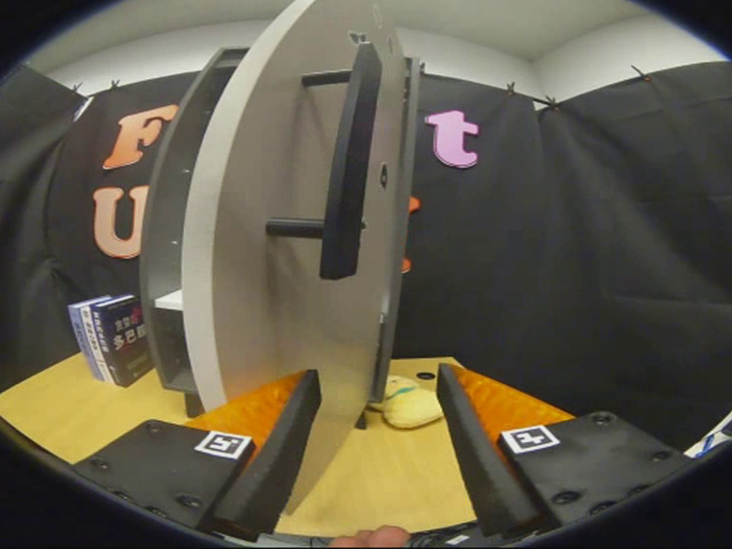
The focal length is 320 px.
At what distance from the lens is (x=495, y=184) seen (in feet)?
3.610

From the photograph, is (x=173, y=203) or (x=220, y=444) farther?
(x=173, y=203)

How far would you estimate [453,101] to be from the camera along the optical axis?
1.055m

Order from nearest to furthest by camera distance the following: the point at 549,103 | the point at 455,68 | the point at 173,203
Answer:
the point at 173,203 < the point at 549,103 < the point at 455,68

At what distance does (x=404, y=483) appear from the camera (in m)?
0.402

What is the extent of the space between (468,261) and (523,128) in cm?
72.7

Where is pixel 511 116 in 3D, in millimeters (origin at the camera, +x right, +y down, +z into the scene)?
(622, -778, 1086)

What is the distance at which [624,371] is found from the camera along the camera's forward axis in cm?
79.1

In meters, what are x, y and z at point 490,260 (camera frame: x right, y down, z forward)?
(0.470, -0.059, 1.126)

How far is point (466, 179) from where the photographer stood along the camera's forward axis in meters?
1.086

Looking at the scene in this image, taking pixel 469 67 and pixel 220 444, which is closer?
pixel 220 444

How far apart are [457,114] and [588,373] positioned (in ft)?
4.183

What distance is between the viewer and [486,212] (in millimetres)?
1106

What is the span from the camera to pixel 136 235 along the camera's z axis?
0.909m

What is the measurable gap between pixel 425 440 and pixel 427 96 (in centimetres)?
128.3

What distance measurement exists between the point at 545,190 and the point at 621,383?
3.118ft

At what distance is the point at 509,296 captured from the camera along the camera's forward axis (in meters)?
1.145
